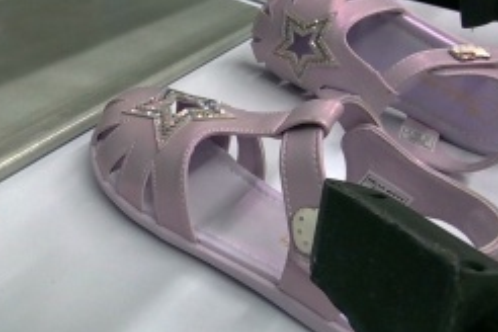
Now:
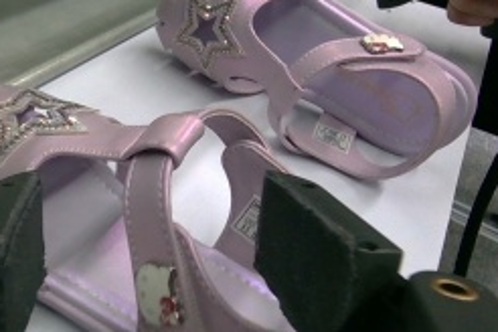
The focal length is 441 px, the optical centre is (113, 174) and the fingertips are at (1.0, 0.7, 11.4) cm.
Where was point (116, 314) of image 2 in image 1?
[258, 262]
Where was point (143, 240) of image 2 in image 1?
[299, 191]
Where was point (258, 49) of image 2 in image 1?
[351, 60]
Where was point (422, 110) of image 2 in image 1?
out of view
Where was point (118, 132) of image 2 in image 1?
[262, 117]
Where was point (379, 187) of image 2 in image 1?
[465, 180]
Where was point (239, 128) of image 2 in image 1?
[360, 115]
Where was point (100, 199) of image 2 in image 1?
[227, 178]
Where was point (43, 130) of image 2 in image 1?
[197, 117]
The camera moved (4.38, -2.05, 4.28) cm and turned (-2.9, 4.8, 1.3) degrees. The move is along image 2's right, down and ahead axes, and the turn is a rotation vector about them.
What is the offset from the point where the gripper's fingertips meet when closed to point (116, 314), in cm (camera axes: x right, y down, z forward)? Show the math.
Same point in image 1: (258, 262)
Lens distortion: small
With the camera's turn undone = (258, 262) rotated by (2.9, -4.8, -1.3) degrees = (219, 234)
Parallax in x = 219 - 116 = 103 px
Pixels from centre = 219 - 113 = 106 px
Depth = (focal length * move right - pixels from centre * move ahead) / parallax = (441 * 4.38 - 106 * 4.28) / 103 = (1931.58 - 453.68) / 103 = 1477.9 / 103 = 14.3 cm
Right of the camera = (x - centre x) * depth / focal length = (116 - 113) * 14.3 / 441 = 0.1 cm
Down from the camera = (y - centre y) * depth / focal length = (314 - 174) * 14.3 / 441 = 4.5 cm
From the fingertips = (right, down, depth) - fingertips = (0.1, 4.5, 14.3) - (1.0, 0.7, 11.4) = (-0.9, 3.8, 2.9) cm
Between the fingers? no
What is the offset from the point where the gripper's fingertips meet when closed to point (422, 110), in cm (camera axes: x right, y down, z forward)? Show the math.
Same point in image 1: out of view, so can't triangulate
Estimated depth ~ 21.4 cm
Right of the camera = (x - centre x) * depth / focal length = (422 - 113) * 21.4 / 441 = 15.0 cm
Down from the camera = (y - centre y) * depth / focal length = (110 - 174) * 21.4 / 441 = -3.1 cm
From the fingertips = (right, down, depth) - fingertips = (15.0, -3.1, 21.4) - (1.0, 0.7, 11.4) = (14.0, -3.8, 10.0) cm
Between the fingers? no
